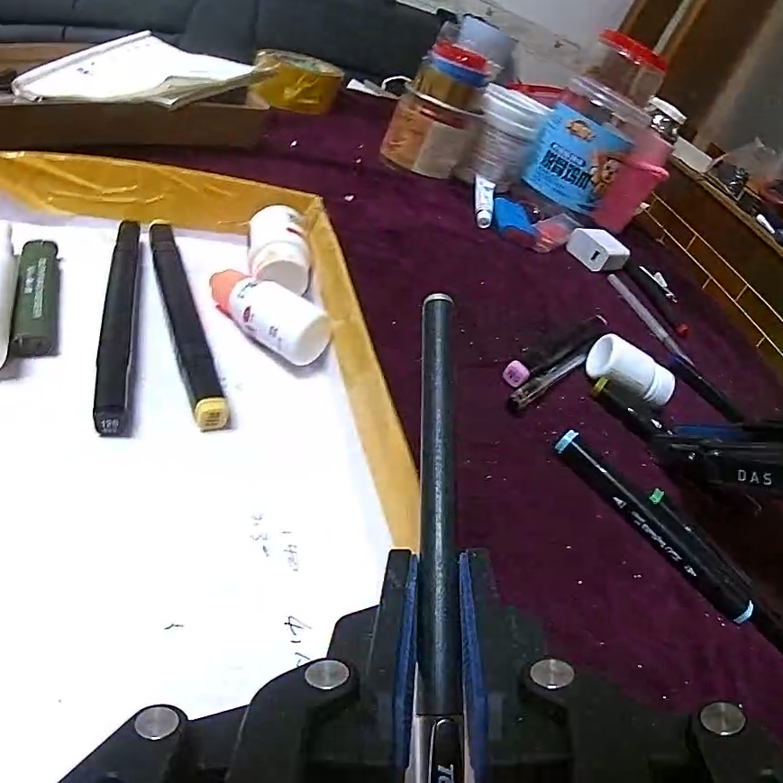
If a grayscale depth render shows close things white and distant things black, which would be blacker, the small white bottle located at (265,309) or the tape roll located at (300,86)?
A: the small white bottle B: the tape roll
B

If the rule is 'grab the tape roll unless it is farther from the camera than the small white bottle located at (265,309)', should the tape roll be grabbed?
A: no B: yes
A

